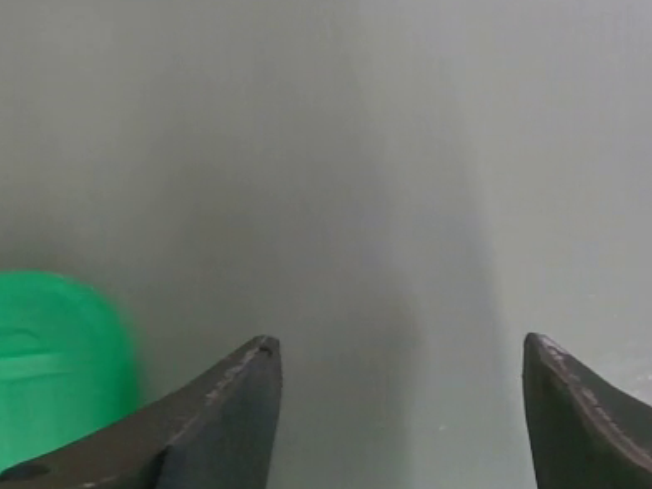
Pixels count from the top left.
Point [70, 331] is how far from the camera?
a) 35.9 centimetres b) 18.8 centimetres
b)
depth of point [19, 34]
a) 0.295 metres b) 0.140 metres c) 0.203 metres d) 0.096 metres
c)
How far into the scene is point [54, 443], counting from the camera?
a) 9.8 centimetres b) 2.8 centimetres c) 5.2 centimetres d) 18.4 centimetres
d)
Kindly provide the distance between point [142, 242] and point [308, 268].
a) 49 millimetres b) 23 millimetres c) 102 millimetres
a)
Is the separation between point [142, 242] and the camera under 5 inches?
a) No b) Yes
a)
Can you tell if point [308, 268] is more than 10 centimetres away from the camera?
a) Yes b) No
a)
